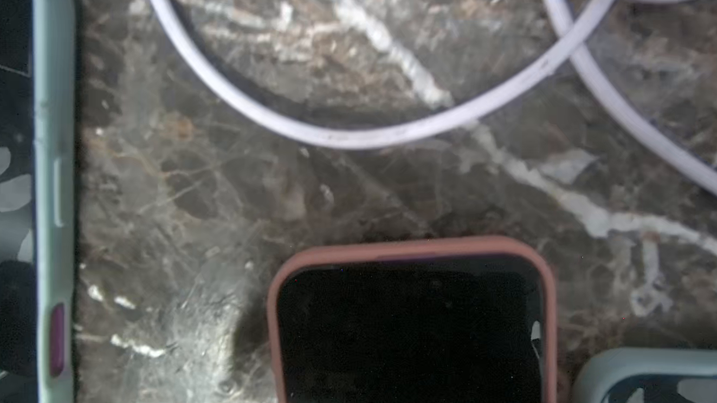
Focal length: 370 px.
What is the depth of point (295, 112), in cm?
10.0
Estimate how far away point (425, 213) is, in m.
0.102
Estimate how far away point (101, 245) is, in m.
0.108
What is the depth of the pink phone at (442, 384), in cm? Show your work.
True size ≈ 7.6 cm
Endpoints: (277, 384), (555, 384)
Apparent size = 555 − 277 = 278 px
Depth = focal length × true size / apparent size = 370 × 7.6 / 278 = 10.1 cm
